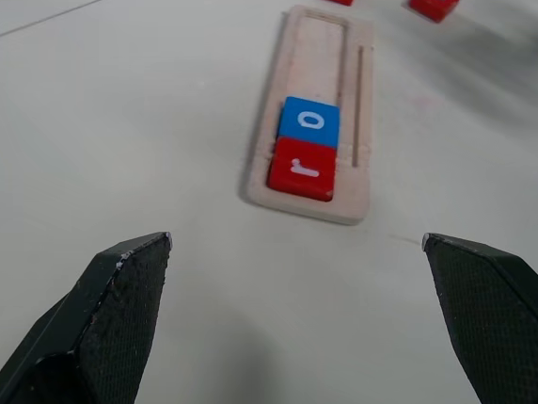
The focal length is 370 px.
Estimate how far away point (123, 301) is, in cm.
7.1
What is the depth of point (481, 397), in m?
0.076
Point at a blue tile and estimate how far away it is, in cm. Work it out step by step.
Position in the image: (308, 121)
Edge pixels: (281, 115), (339, 128)
Size in pixels = √((339 − 281)² + (128 − 115)²) = 59 px
True size ≈ 3.1 cm
Depth = focal length × true size ÷ size in pixels = 370 × 3.1 ÷ 59 = 19.4 cm
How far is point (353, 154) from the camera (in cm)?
19.1
